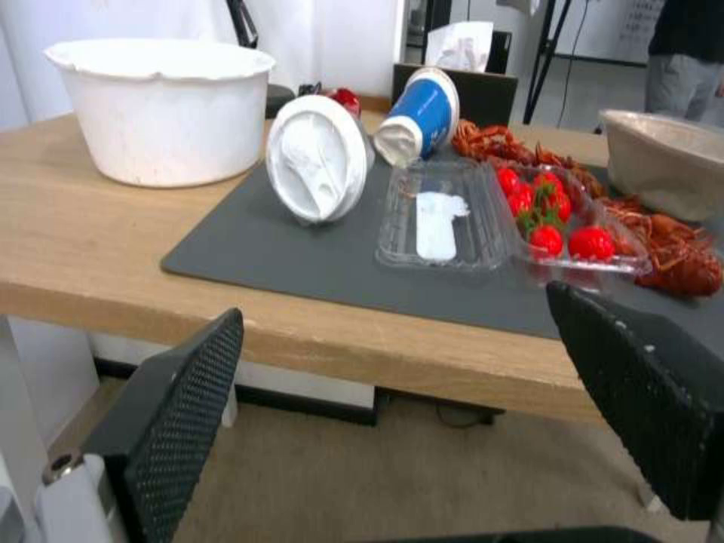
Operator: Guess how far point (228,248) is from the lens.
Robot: 308 millimetres
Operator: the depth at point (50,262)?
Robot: 279 millimetres
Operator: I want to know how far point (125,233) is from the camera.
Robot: 320 millimetres
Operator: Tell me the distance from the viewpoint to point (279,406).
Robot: 1199 millimetres
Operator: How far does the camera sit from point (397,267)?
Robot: 291 millimetres
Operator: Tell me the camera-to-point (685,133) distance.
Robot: 488 millimetres
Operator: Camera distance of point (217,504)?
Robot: 970 millimetres
